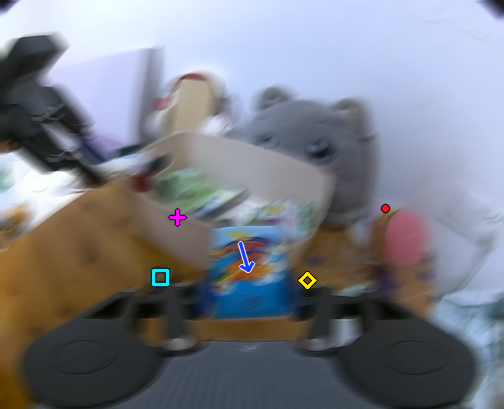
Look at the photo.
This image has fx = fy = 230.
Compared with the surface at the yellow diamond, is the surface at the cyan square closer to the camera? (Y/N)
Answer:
Y.
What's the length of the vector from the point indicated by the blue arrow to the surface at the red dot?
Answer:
Approximately 33.9 cm.
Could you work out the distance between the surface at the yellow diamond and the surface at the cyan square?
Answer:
Approximately 20.8 cm.
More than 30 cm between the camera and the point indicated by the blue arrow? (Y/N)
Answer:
N.
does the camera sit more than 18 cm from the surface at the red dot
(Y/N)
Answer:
Y.
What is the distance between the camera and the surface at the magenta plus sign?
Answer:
Approximately 25.2 cm.
